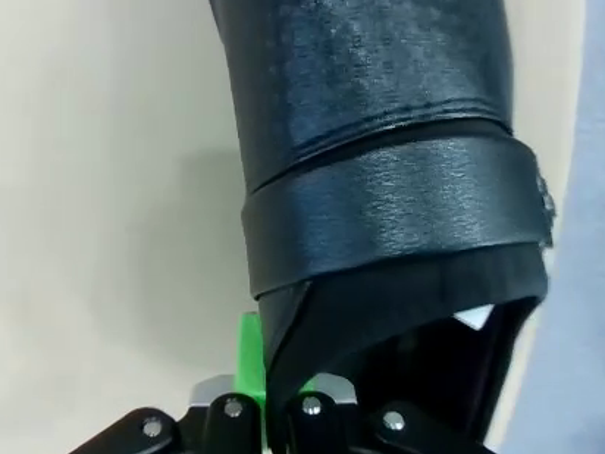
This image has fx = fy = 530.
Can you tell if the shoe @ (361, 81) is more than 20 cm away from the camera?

No

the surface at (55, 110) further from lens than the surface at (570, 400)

No

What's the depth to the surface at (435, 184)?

10 cm

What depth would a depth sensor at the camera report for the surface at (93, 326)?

23 cm

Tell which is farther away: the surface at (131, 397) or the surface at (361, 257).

The surface at (131, 397)

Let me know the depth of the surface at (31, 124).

18 cm

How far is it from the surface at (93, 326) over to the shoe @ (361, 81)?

18 cm

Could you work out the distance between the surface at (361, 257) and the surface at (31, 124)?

14 cm

